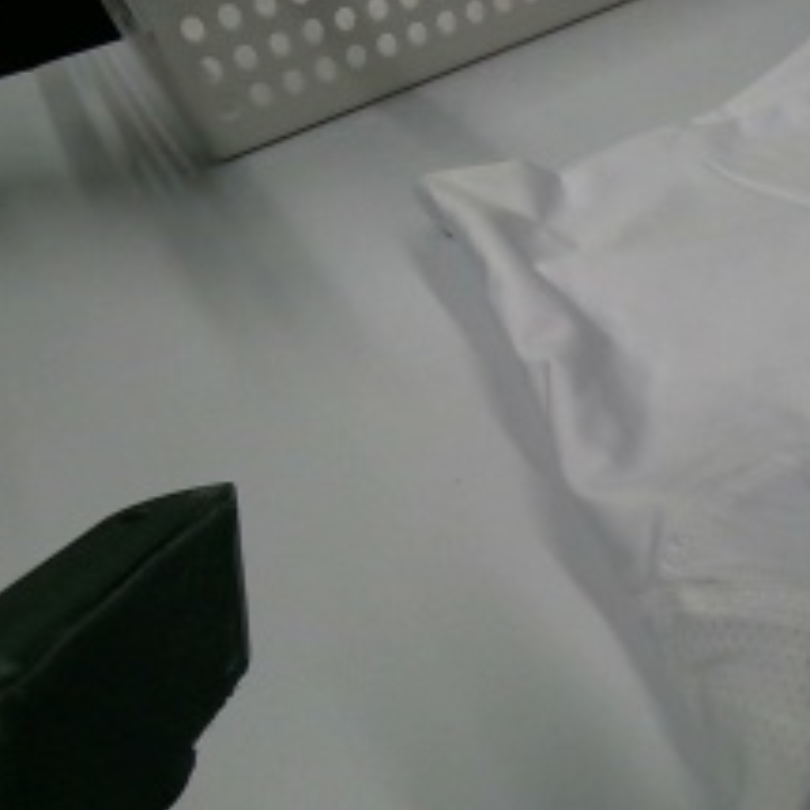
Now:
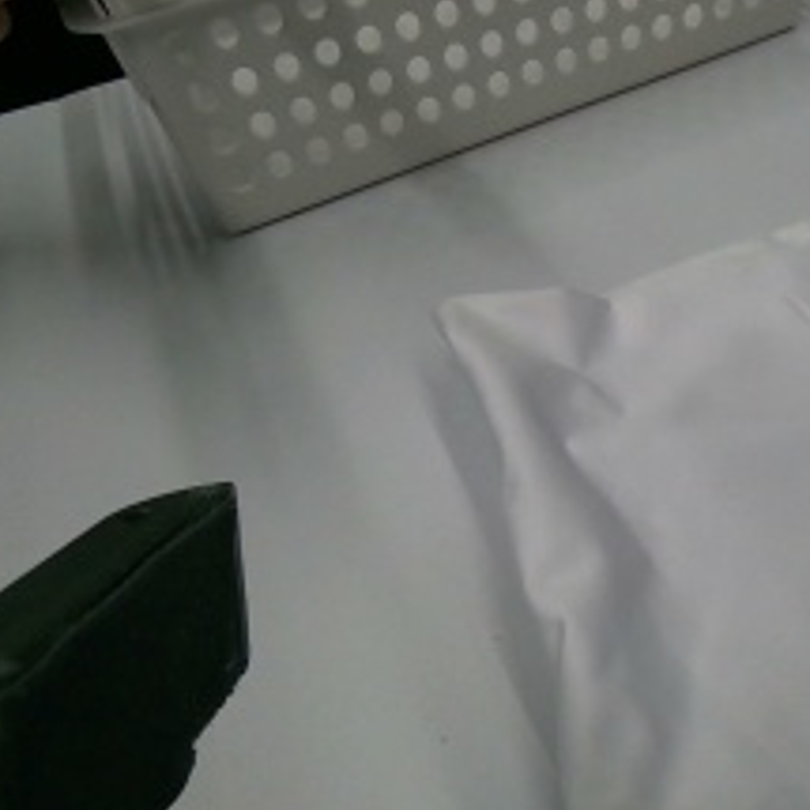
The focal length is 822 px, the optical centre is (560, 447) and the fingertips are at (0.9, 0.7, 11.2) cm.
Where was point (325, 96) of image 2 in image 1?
[299, 31]
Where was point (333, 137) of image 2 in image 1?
[306, 69]
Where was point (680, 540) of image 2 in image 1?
[633, 325]
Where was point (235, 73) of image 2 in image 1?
[221, 9]
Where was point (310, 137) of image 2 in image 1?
[287, 69]
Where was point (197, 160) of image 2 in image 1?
[189, 90]
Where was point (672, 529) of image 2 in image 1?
[626, 318]
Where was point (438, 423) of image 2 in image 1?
[426, 278]
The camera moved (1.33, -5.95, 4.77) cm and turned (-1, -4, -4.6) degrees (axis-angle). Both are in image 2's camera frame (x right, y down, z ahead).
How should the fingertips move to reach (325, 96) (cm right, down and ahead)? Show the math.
In image 1: (299, 31)
Lens distortion: small
With the camera's turn undone = (299, 31) rotated by (1, 4, 4.6) degrees = (393, 3)
Disparity in y = 3 - 96 = -93 px
Pixels from centre = 3 - 447 = -444 px
Depth = (focal length · move down - pixels from centre · move ahead) / disparity = (822 · (-5.95) - (-444) · 4.77) / (-93) = (-4890.9 - (-2117.88)) / (-93) = -2773.02 / (-93) = 29.8 cm
Right of the camera = (x - centre x) · depth / focal length = (325 - 560) · 29.8 / 822 = -8.5 cm
Down from the camera = (y - centre y) · depth / focal length = (96 - 447) · 29.8 / 822 = -12.7 cm
Offset = (right, down, depth) - fingertips = (-8.5, -12.7, 29.8) - (0.9, 0.7, 11.2) = (-9.4, -13.4, 18.6) cm
Between the fingers? no
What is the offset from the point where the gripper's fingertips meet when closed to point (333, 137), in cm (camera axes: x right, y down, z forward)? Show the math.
In image 1: (306, 69)
Lens distortion: small
With the camera's turn undone = (306, 69) rotated by (1, 4, 4.6) degrees = (397, 42)
Disparity in y = 42 - 137 = -95 px
Pixels from centre = 42 - 447 = -405 px
Depth = (focal length · move down - pixels from centre · move ahead) / disparity = (822 · (-5.95) - (-405) · 4.77) / (-95) = (-4890.9 - (-1931.85)) / (-95) = -2959.05 / (-95) = 31.1 cm
Right of the camera = (x - centre x) · depth / focal length = (333 - 560) · 31.1 / 822 = -8.6 cm
Down from the camera = (y - centre y) · depth / focal length = (137 - 447) · 31.1 / 822 = -11.7 cm
Offset = (right, down, depth) - fingertips = (-8.6, -11.7, 31.1) - (0.9, 0.7, 11.2) = (-9.5, -12.4, 19.9) cm
Between the fingers? no
